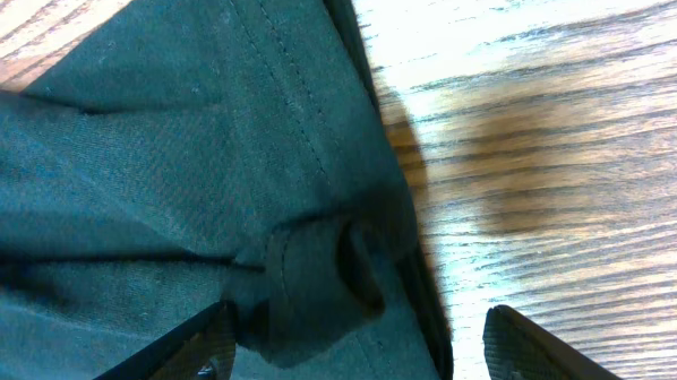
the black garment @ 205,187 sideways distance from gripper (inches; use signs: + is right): -2.1
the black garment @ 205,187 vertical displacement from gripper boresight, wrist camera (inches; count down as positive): -0.7
